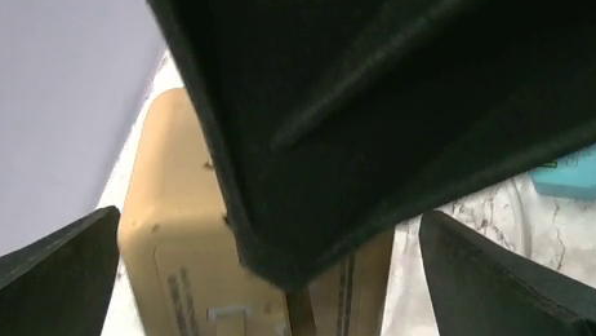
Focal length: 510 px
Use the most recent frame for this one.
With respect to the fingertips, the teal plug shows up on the right side of the frame.
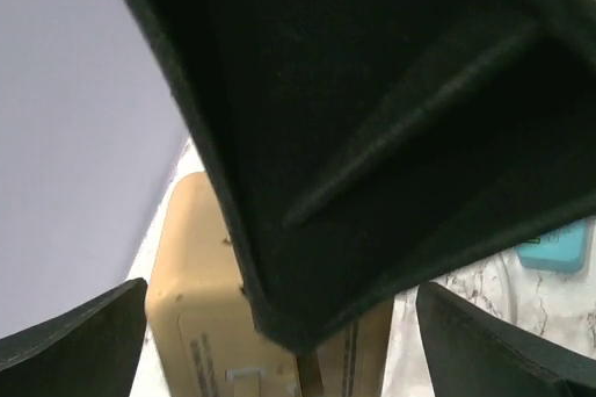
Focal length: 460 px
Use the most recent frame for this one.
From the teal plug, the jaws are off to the left as seen in the photo.
